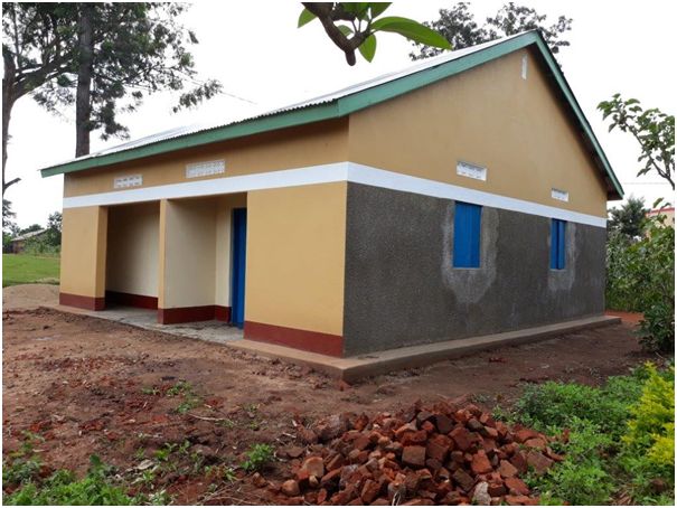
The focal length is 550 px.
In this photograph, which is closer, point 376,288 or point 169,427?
point 169,427

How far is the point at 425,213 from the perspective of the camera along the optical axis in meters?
8.66

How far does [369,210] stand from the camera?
7.66 meters

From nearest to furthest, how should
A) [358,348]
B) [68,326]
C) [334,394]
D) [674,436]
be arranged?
[674,436]
[334,394]
[358,348]
[68,326]

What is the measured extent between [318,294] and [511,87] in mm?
6408

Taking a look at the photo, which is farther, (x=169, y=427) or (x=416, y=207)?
(x=416, y=207)

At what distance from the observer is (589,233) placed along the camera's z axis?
1436cm

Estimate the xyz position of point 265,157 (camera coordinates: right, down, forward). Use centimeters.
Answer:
(-111, -148, 843)

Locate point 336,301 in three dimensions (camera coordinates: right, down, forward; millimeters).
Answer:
(-30, 635, 7359)

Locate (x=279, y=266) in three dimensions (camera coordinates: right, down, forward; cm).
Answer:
(-88, 19, 816)

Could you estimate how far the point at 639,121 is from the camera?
686 cm

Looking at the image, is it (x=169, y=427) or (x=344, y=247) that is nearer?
(x=169, y=427)

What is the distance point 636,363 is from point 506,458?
606cm

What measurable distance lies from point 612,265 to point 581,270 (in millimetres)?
5121

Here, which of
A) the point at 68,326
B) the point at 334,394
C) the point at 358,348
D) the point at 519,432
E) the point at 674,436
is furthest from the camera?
the point at 68,326

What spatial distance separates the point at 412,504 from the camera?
11.8 feet

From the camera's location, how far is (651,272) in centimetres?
891

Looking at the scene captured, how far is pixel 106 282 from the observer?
1377cm

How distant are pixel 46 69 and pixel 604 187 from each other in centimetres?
1763

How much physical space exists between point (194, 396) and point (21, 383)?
2.27m

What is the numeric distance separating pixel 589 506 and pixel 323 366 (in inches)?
153

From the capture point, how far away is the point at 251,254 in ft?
28.3

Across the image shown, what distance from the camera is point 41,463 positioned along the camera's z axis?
4203mm
